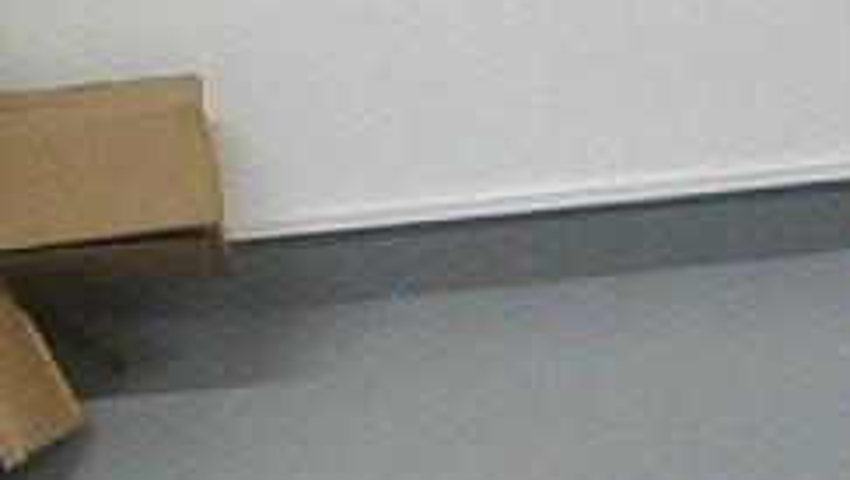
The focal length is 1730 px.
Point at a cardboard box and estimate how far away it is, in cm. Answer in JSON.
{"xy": [71, 187], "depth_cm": 203.9}
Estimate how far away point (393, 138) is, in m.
2.305
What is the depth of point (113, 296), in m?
2.404
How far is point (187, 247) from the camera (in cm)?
205.5
